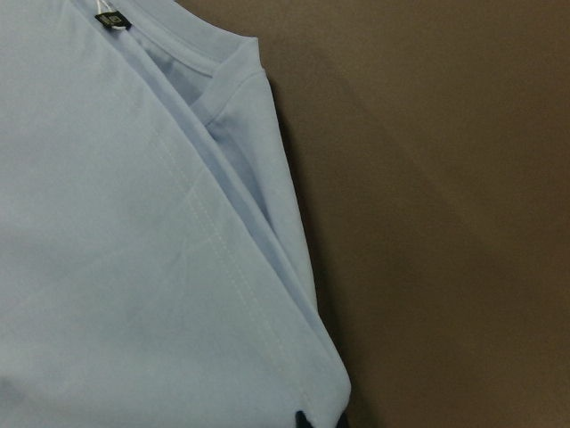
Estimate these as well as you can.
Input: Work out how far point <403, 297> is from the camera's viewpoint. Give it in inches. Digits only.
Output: 8
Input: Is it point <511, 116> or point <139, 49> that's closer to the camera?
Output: point <511, 116>
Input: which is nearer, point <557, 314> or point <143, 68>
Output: point <557, 314>
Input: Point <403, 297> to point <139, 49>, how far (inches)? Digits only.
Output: 8
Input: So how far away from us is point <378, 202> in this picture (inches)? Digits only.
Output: 8
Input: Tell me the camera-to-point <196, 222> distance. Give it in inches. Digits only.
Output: 9
